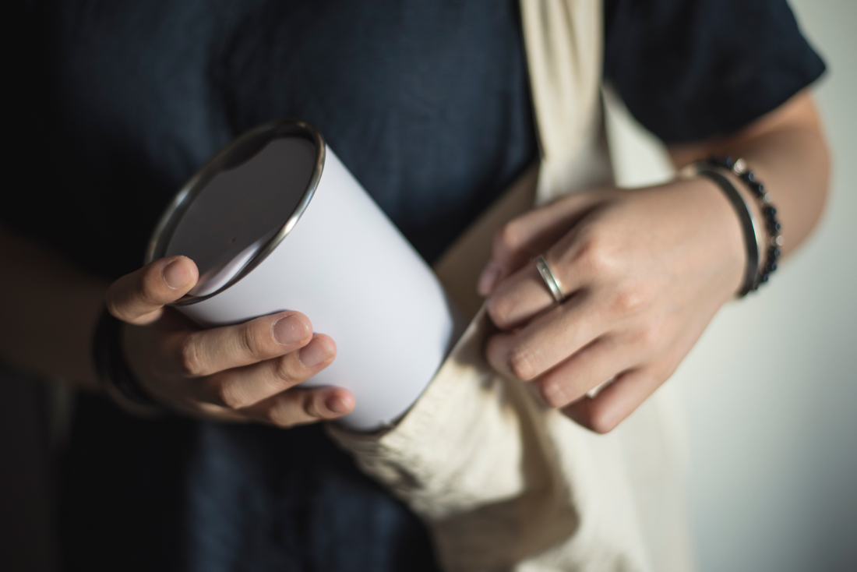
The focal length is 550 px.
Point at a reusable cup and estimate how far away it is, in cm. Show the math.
Location: (310, 264)
Opposite edges: (205, 167), (431, 375)
Size in the image = √((431 − 205)² + (375 − 167)²) = 307 px
Real size ≈ 10.8 cm
Depth = focal length × real size ÷ size in the image = 550 × 10.8 ÷ 307 = 19.3 cm
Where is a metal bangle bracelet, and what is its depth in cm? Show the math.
Location: (745, 227)
Opposite edges: (722, 175), (755, 283)
Size in the image = √((755 − 722)² + (283 − 175)²) = 113 px
Real size ≈ 4.9 cm
Depth = focal length × real size ÷ size in the image = 550 × 4.9 ÷ 113 = 23.8 cm
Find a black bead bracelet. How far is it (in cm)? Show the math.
Location: (766, 212)
Opposite edges: (737, 159), (774, 268)
Size in the image = √((774 − 737)² + (268 − 159)²) = 115 px
Real size ≈ 5.3 cm
Depth = focal length × real size ÷ size in the image = 550 × 5.3 ÷ 115 = 25.3 cm
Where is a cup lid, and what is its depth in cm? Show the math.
Location: (241, 204)
Opposite edges: (174, 304), (314, 128)
Size in the image = √((314 − 174)² + (304 − 128)²) = 225 px
Real size ≈ 7.9 cm
Depth = focal length × real size ÷ size in the image = 550 × 7.9 ÷ 225 = 19.3 cm
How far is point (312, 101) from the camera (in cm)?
26.0
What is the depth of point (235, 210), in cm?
19.3
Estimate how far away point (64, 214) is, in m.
0.324
